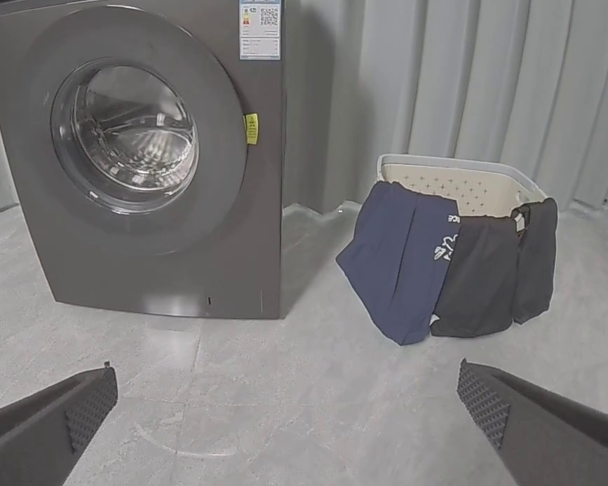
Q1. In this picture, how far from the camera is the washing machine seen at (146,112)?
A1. Approximately 66.6 centimeters.

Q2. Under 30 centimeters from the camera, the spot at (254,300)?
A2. No.

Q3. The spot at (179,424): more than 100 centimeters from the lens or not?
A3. No.

